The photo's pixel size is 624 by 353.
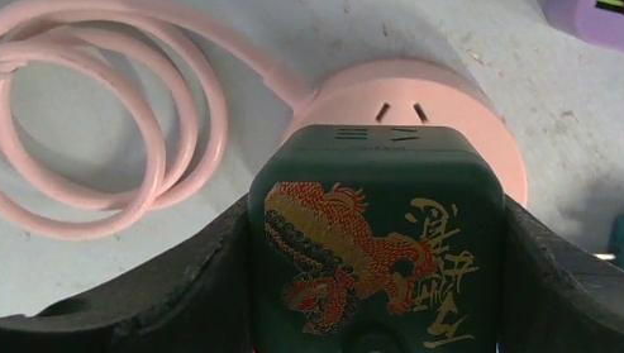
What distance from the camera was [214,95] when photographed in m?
0.221

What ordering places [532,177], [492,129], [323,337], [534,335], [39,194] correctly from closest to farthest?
[534,335] < [323,337] < [492,129] < [532,177] < [39,194]

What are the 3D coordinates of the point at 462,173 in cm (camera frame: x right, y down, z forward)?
(3.2, -0.1, 11.4)

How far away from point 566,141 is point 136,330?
0.664ft

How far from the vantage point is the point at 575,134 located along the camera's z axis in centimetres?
22.0

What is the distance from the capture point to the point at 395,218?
116mm

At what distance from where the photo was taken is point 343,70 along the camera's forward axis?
0.698 feet

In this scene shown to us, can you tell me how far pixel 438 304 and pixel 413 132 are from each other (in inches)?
1.81

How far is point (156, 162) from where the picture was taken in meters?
0.226

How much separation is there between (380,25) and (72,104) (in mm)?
129

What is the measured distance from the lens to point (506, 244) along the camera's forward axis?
115mm

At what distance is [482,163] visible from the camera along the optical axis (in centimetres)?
11.7

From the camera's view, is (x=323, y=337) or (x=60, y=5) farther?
(x=60, y=5)

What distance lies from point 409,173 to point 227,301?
0.146 ft

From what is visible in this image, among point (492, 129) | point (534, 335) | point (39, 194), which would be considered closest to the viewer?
point (534, 335)

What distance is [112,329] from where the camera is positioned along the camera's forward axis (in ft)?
0.216

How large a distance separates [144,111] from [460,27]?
0.127 metres

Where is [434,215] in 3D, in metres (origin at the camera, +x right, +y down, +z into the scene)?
(0.026, 0.008, 0.115)

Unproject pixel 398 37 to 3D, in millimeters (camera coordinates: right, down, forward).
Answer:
(34, -55, 211)

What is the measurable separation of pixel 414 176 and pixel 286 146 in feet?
0.106

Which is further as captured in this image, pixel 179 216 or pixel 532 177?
pixel 179 216

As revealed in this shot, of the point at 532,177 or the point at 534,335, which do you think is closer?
the point at 534,335

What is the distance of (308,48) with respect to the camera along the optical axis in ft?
0.710
